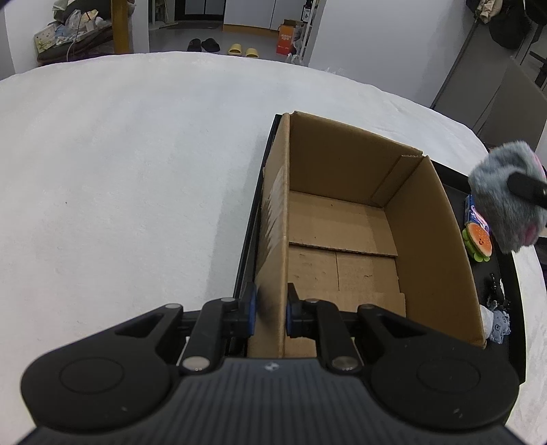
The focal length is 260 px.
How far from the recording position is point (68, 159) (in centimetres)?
25.0

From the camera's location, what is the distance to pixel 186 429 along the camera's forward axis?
35 millimetres

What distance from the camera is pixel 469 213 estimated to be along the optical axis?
28.3 centimetres

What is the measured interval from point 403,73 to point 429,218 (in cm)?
142.5

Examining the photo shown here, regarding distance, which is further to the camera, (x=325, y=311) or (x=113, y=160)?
(x=113, y=160)

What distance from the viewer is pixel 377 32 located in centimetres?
95.6

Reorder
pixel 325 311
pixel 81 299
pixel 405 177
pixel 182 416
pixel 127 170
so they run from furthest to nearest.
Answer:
pixel 127 170 → pixel 405 177 → pixel 81 299 → pixel 325 311 → pixel 182 416

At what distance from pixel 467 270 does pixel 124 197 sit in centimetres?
30.4

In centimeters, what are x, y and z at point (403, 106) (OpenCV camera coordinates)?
(30.5, -27.2, 48.3)

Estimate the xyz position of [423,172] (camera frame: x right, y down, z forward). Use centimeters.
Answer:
(13.2, -4.6, 18.9)

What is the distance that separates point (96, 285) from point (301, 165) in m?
0.206

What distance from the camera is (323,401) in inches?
1.75

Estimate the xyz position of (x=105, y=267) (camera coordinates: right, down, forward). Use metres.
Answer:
(-0.144, 0.036, 0.188)

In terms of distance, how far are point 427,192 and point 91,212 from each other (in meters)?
0.315

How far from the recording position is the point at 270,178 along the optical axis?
0.173 meters

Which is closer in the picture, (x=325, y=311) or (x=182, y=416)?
(x=182, y=416)

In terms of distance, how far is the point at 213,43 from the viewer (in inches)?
56.72

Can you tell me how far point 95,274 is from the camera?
182 millimetres

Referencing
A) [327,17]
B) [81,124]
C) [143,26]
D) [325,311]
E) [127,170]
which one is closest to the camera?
[325,311]

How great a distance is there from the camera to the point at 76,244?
0.193 metres

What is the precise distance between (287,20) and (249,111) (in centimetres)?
172.0

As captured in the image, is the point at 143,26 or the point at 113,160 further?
the point at 143,26

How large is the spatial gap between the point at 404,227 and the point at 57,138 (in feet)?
1.533
